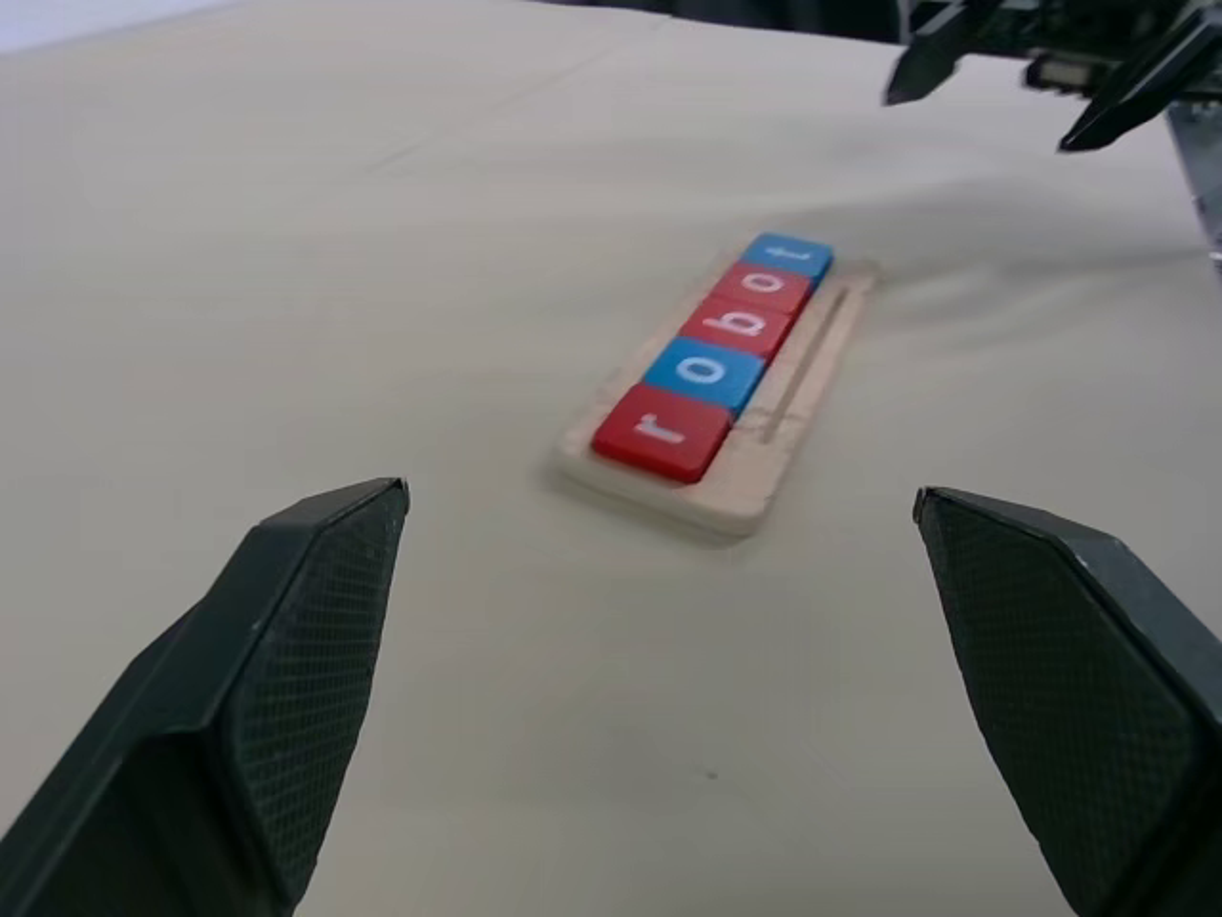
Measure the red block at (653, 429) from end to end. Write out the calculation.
Physical size ≈ 3.2 cm
Endpoints: (608, 415), (716, 449)
Apparent size = √((716 − 608)² + (449 − 415)²) = 113 px
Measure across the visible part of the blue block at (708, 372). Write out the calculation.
Physical size ≈ 3.2 cm
Endpoints: (659, 356), (753, 388)
Apparent size = √((753 − 659)² + (388 − 356)²) = 99 px
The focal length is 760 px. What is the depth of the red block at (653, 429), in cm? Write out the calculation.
Distance from the camera = focal length × physical size ÷ apparent size = 760 × 3.2 ÷ 113 = 21.5 cm
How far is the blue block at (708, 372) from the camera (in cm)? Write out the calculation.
Distance from the camera = focal length × physical size ÷ apparent size = 760 × 3.2 ÷ 99 = 24.6 cm
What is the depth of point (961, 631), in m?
0.09
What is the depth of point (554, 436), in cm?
22.5
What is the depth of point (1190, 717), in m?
0.06
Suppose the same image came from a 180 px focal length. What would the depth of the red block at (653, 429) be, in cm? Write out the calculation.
Distance from the camera = focal length × physical size ÷ apparent size = 180 × 3.2 ÷ 113 = 5.1 cm
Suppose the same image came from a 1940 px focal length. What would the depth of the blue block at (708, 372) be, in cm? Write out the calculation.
Distance from the camera = focal length × physical size ÷ apparent size = 1940 × 3.2 ÷ 99 = 62.7 cm
